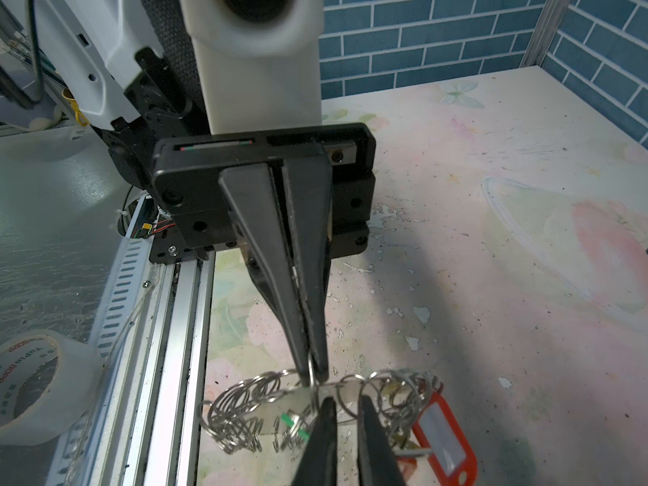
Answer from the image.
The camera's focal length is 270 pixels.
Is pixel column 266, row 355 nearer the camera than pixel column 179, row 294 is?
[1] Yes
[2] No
1

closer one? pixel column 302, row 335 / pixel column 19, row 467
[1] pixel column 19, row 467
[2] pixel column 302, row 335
2

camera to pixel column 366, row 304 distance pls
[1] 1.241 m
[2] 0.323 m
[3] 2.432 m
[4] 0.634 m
2

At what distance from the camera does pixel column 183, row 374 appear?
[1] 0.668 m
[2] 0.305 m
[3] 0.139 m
2

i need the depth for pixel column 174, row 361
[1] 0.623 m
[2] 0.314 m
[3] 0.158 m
2

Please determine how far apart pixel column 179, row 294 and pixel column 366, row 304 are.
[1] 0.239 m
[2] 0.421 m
1

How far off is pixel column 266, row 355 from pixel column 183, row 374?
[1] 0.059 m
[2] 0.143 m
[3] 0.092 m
3

